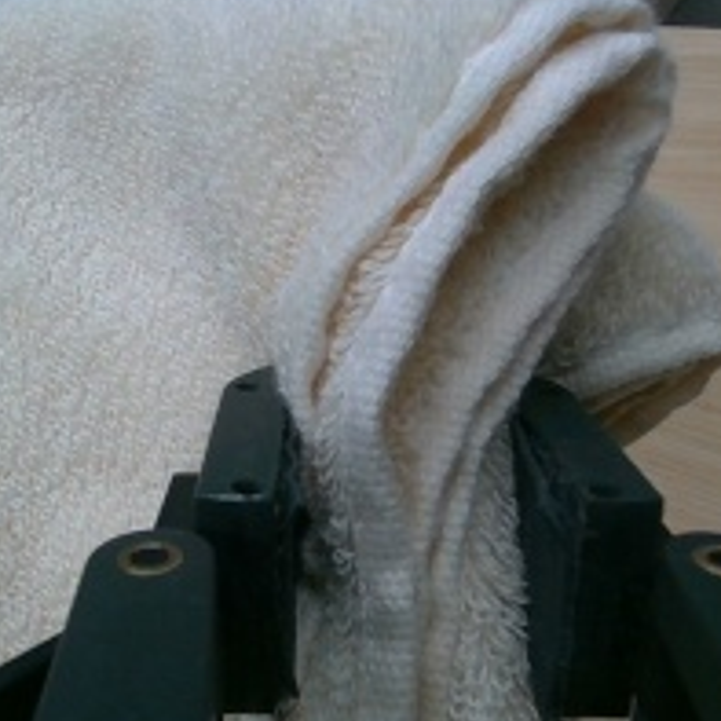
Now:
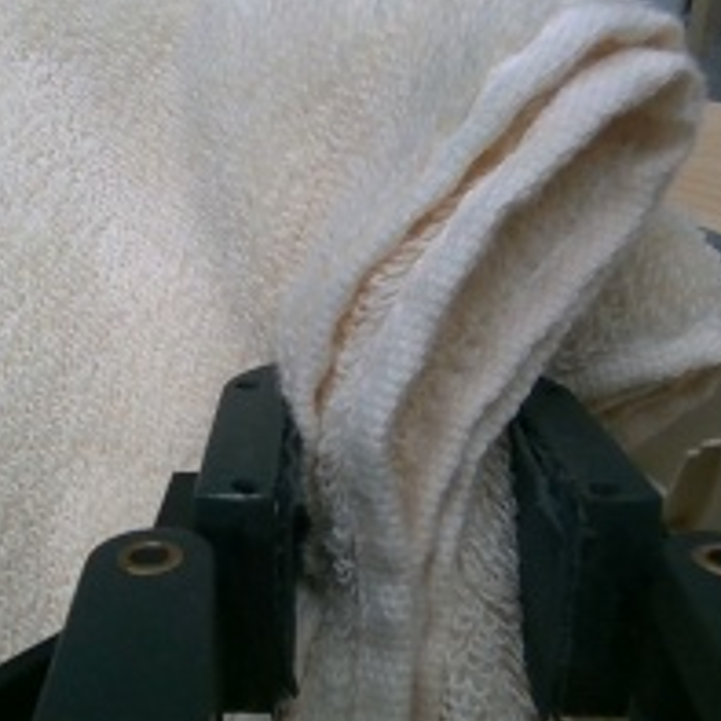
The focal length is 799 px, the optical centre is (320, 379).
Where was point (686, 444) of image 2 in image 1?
hidden
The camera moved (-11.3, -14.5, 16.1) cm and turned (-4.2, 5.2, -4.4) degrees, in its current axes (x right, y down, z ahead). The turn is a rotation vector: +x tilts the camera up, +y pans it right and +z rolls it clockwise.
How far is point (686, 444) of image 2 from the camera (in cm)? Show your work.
Match in image 1: hidden, so can't triangulate
Depth ≈ 20.0 cm
